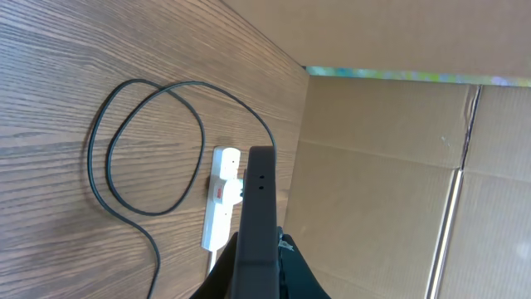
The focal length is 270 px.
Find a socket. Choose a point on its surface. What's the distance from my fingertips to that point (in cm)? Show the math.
Where the fingertips would meet: pixel (263, 245), depth ≈ 9.5 cm
Socket: pixel (217, 208), depth ≈ 52.1 cm
Forward = object depth - fingertip depth = 52.1 - 9.5 = 42.6 cm
Right of the fingertips ≈ -9.3 cm
Down from the fingertips ≈ 7.8 cm
Straight-line distance = sqrt(forward^2 + right^2 + down^2) = sqrt(42.6^2 + (-9.3)^2 + 7.8^2) = 44.3 cm
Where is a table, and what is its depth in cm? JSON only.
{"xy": [50, 50], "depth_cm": 27.2}
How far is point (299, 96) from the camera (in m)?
0.82
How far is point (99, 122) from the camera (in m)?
0.32
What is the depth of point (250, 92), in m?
0.60
